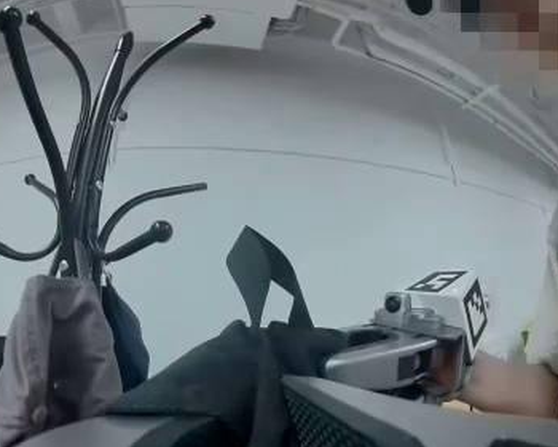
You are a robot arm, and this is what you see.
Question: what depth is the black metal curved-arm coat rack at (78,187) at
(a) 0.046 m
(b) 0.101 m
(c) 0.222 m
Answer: (c) 0.222 m

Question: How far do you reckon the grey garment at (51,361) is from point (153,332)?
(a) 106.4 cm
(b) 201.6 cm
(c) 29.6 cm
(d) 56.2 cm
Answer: (a) 106.4 cm

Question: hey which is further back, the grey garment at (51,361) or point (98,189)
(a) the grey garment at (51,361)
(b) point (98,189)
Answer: (b) point (98,189)

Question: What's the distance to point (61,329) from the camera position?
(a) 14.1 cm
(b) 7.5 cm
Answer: (a) 14.1 cm

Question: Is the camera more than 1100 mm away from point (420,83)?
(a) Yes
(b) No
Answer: (a) Yes

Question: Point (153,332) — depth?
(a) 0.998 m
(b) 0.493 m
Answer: (a) 0.998 m

